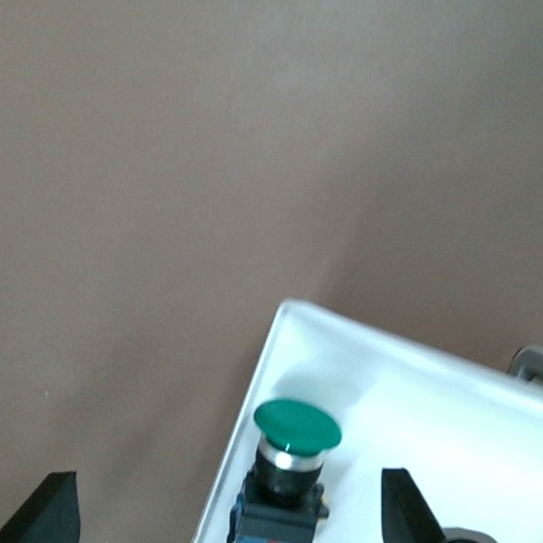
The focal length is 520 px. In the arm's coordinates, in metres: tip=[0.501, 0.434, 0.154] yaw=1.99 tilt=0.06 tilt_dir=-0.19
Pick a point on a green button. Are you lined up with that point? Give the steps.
Green button: at (294, 426)
Spot straight below the gripper: (252, 346)
Offset right in the picture ~ 0.023 m
Offset up in the picture ~ -0.006 m
Picture right, in the arm's axes = (cos(yaw), sin(yaw)) = (cos(1.99), sin(1.99)) = (-0.407, 0.913)
Picture up, in the arm's axes = (-sin(yaw), cos(yaw)) = (-0.913, -0.407)
Move = offset right * picture right + offset up * picture up = 0.023 * (-0.407, 0.913) + (-0.006) * (-0.913, -0.407) = (-0.004, 0.023) m
Goal = tip + move = (0.501, 0.434) + (-0.004, 0.023) = (0.497, 0.457) m
Length of the move = sqrt((-0.004)**2 + 0.023**2) = 0.023 m
Lined up (within 0.02 m)? 0.023 >= 0.02, so no
